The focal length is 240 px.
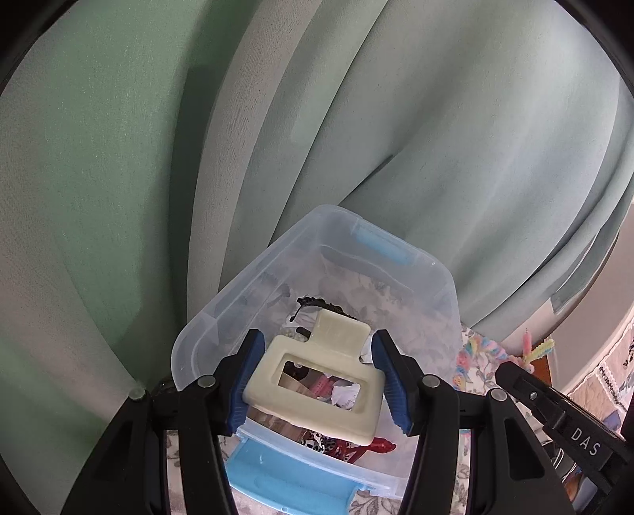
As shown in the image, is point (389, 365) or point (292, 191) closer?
point (389, 365)

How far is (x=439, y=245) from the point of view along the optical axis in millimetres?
385

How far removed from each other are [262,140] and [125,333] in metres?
0.327

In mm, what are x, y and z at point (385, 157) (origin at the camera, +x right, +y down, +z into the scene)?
(105, -175, 331)

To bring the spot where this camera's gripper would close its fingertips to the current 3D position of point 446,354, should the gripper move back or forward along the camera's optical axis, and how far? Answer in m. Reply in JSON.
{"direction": "forward", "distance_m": 0.072}

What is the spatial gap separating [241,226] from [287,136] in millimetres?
129

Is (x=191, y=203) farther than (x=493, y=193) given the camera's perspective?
No

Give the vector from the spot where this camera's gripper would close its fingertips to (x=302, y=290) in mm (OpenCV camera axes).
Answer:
(-24, -3, 272)

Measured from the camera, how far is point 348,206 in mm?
399

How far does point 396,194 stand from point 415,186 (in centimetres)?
3.4

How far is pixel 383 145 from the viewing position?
0.314 metres

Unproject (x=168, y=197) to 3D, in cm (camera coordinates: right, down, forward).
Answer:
(-16.0, -8.0, 21.7)

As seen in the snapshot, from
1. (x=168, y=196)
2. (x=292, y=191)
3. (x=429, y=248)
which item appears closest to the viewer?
(x=168, y=196)

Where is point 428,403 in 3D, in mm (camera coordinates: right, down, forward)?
(37, 44, 66)

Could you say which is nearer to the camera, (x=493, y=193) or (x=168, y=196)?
(x=168, y=196)

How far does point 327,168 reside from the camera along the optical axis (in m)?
0.328

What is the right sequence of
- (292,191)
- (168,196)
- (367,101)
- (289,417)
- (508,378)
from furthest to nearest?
(292,191), (367,101), (168,196), (508,378), (289,417)

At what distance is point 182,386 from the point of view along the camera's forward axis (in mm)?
96

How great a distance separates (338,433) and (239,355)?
4.9cm

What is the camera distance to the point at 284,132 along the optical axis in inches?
8.99

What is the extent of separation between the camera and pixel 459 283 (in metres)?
0.427

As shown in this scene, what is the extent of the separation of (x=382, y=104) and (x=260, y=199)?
0.212 m

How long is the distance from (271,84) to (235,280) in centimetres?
15.3

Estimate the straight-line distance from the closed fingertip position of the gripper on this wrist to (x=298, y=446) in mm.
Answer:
62

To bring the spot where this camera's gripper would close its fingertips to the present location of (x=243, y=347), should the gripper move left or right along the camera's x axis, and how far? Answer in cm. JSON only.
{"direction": "left", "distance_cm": 3.0}

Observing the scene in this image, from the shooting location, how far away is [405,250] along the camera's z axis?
0.323 meters

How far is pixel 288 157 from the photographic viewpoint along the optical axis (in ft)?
0.859
